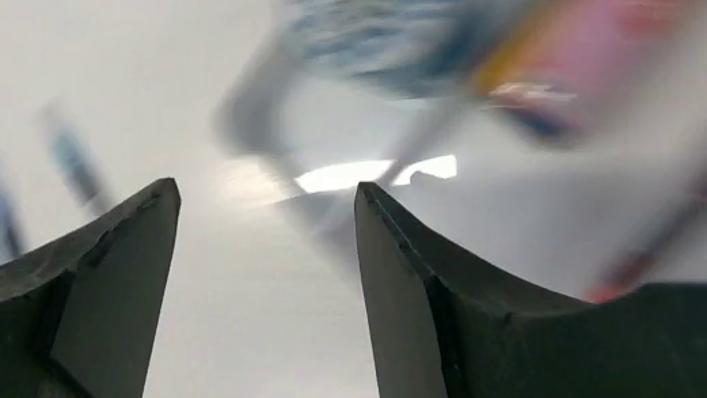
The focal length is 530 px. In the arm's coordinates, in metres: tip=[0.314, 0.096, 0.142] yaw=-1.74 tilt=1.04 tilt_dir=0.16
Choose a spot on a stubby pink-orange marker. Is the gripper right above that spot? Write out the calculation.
Stubby pink-orange marker: pixel (619, 7)
Where the gripper would land: (401, 183)
Gap right in the image ≈ 0.092 m
Gap up in the image ≈ 0.063 m
Image right, in the arm's axes = (cos(yaw), sin(yaw)) = (cos(-1.74), sin(-1.74)) = (-0.168, -0.986)
Image up, in the arm's axes = (-sin(yaw), cos(yaw)) = (0.986, -0.168)
Move = gap right × image right + gap up × image up = 0.092 × (-0.168, -0.986) + 0.063 × (0.986, -0.168) = (0.047, -0.101) m
Target = tip + move = (0.314, 0.096) + (0.047, -0.101) = (0.361, -0.005) m
Length of the move = √(0.047² + (-0.101)²) = 0.111 m
Lined up (within 0.02 m)? 0.111 ≥ 0.02, so no
